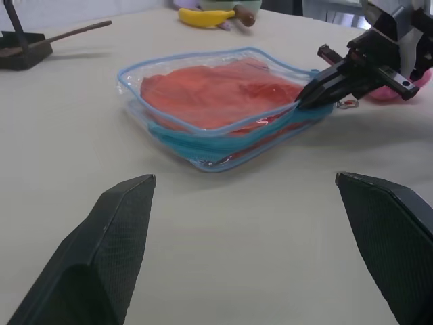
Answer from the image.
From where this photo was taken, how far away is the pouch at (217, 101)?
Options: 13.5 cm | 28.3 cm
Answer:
28.3 cm
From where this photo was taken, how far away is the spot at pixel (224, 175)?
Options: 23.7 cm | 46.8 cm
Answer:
23.7 cm
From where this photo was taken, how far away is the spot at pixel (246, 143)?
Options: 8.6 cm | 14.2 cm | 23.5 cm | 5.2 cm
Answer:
23.5 cm
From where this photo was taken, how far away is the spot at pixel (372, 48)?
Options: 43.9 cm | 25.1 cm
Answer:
25.1 cm
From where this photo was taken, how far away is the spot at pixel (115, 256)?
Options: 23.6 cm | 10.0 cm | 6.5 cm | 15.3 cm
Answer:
6.5 cm
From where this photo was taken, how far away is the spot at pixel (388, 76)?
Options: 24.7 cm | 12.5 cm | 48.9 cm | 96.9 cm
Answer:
24.7 cm
